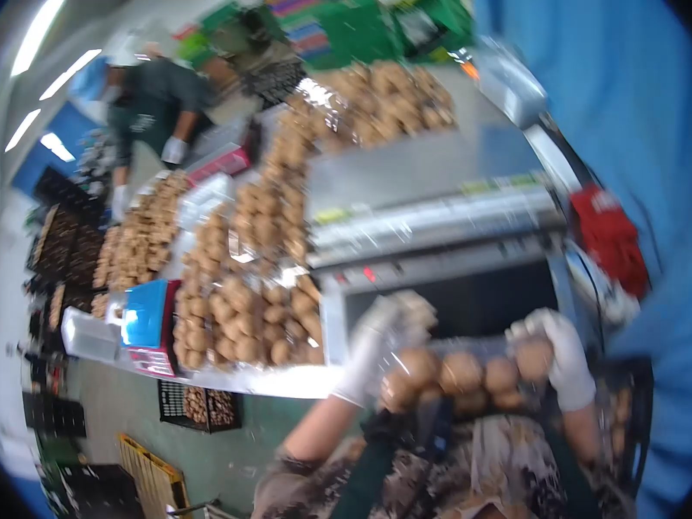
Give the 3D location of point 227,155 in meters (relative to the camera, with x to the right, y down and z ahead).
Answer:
(-0.428, -0.372, 0.836)

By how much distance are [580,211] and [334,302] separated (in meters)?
0.606

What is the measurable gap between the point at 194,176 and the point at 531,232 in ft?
3.660

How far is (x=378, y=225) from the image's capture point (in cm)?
45.0

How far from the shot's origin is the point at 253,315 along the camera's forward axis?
1.705 feet

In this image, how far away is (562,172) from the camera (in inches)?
19.02

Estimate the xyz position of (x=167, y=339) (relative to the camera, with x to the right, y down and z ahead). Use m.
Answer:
(-0.523, 0.232, 0.623)

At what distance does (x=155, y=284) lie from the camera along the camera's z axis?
0.681 meters

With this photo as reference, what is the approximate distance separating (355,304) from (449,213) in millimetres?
233

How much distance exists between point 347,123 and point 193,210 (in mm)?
588

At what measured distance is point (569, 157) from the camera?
1.574 feet

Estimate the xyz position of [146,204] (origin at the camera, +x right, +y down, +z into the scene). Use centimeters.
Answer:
(-93.0, -25.5, 95.6)

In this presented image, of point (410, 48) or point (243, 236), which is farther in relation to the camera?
point (410, 48)

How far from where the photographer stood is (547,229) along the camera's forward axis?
37.1cm

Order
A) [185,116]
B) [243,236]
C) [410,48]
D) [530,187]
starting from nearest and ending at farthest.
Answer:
1. [530,187]
2. [243,236]
3. [185,116]
4. [410,48]

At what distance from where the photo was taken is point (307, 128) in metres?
0.640

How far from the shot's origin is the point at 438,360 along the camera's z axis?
0.912 feet

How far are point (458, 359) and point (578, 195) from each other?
0.552 meters

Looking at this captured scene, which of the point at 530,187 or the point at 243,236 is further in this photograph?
the point at 243,236

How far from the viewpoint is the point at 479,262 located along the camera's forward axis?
1.391 ft

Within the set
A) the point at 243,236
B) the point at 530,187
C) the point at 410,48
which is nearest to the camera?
the point at 530,187

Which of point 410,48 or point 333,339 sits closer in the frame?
point 333,339

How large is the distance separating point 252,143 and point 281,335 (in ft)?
2.307
